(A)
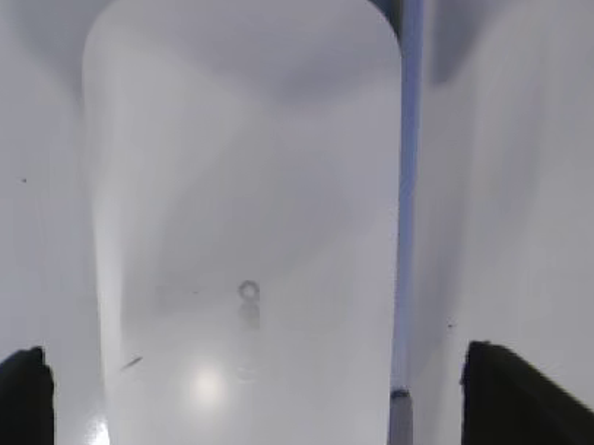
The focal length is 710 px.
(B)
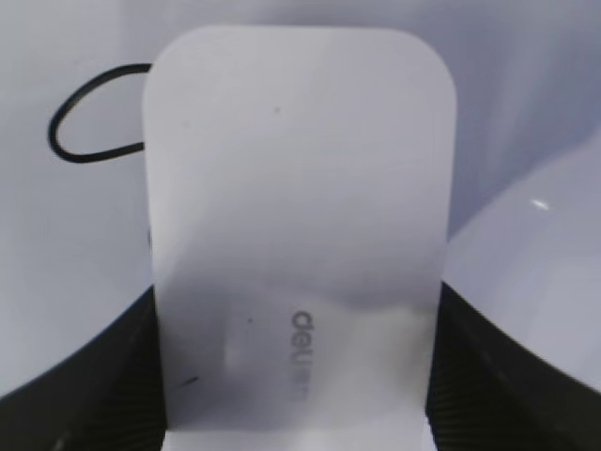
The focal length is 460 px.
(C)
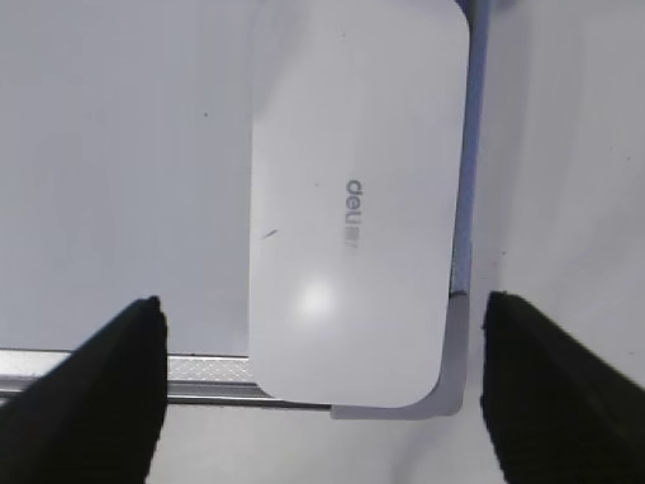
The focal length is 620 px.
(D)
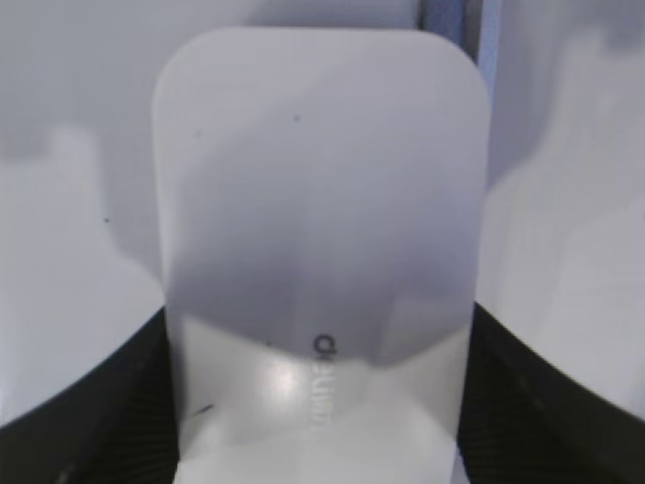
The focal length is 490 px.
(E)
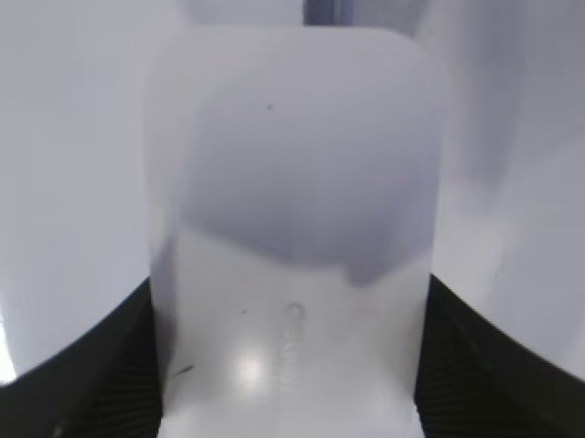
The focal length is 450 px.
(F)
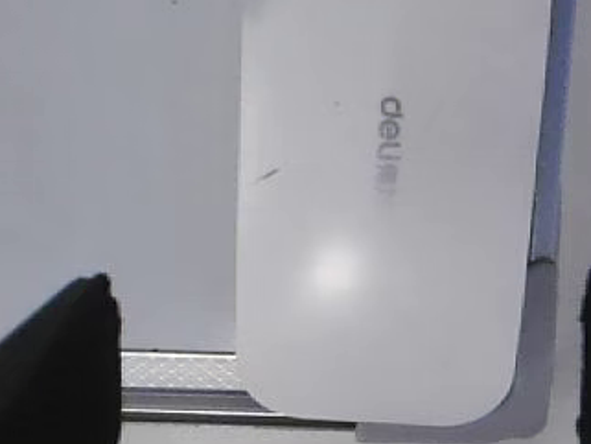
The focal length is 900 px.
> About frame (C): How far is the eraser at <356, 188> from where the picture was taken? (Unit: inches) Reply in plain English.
Looking through the camera, the eraser at <356, 188> is about 7.0 inches away.
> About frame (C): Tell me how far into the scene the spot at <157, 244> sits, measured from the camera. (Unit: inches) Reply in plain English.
The image puts the spot at <157, 244> at a depth of 8.6 inches.
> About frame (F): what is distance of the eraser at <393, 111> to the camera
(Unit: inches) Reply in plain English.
In camera coordinates, the eraser at <393, 111> has a depth of 7.0 inches.
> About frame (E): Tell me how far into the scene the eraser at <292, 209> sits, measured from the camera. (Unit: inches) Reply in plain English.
The estimated depth of the eraser at <292, 209> from the camera is 3.7 inches.
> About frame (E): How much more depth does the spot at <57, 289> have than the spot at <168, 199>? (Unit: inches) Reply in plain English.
The depth gap between the spot at <168, 199> and the farther spot at <57, 289> is 3.8 inches.
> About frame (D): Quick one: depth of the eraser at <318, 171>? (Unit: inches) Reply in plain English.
Looking through the camera, the eraser at <318, 171> is about 3.5 inches away.
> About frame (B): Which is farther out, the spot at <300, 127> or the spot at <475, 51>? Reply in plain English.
Between the spot at <300, 127> and the spot at <475, 51>, the object deeper in the scene is the spot at <475, 51>.
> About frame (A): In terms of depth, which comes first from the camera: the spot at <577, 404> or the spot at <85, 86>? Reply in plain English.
Out of the spot at <577, 404> and the spot at <85, 86>, closest to the camera is the spot at <577, 404>.
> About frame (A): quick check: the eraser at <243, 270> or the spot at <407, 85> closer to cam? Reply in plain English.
Comparing the eraser at <243, 270> and the spot at <407, 85>, the smaller distance from the camera belongs to the eraser at <243, 270>.
